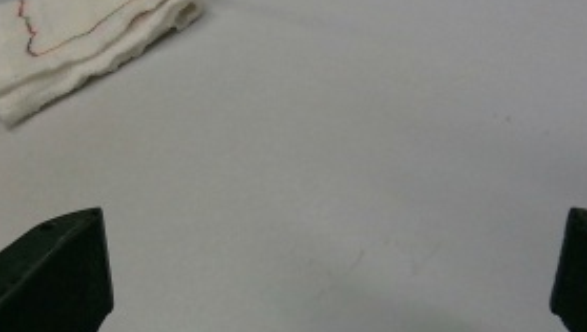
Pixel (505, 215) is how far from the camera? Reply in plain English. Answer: It's 15.4 cm away.
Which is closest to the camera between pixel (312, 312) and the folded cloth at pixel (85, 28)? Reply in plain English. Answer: Pixel (312, 312) is closer to the camera.
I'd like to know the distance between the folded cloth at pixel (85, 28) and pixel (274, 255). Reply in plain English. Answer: It's about 20.8 cm.
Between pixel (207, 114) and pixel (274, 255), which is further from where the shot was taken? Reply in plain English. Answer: Pixel (207, 114) is farther.
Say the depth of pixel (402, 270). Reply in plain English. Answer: Roughly 14.9 cm from the viewpoint.
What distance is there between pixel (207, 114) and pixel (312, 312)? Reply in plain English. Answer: Roughly 11.9 cm.
